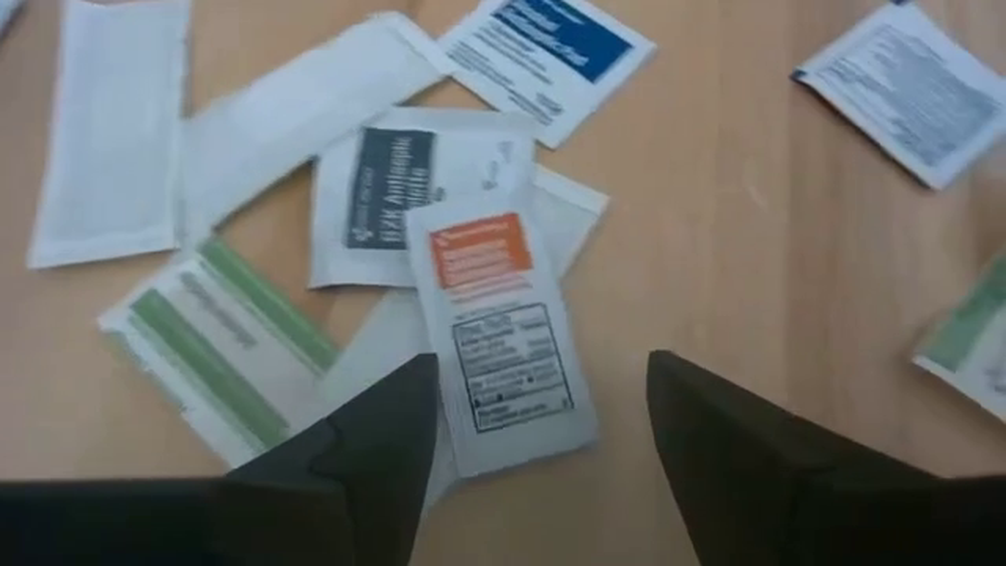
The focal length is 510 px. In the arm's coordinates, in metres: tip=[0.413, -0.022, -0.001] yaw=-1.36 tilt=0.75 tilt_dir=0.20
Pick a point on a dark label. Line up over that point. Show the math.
Dark label: at (390, 198)
Spot straight below the gripper: (547, 373)
Error right in the picture ≈ -0.037 m
Error up in the picture ≈ 0.045 m
Picture right, in the arm's axes = (cos(yaw), sin(yaw)) = (cos(-1.36), sin(-1.36)) = (0.209, -0.978)
Picture up, in the arm's axes = (-sin(yaw), cos(yaw)) = (0.978, 0.209)
Move = error right × picture right + error up × picture up = -0.037 × (0.209, -0.978) + 0.045 × (0.978, 0.209) = (0.036, 0.046) m
Goal = tip + move = (0.413, -0.022) + (0.036, 0.046) = (0.449, 0.024) m
Distance to move = √(0.036² + 0.046²) = 0.058 m
Lined up before the move (within 0.02 m)? 0.058 ≥ 0.02, so no
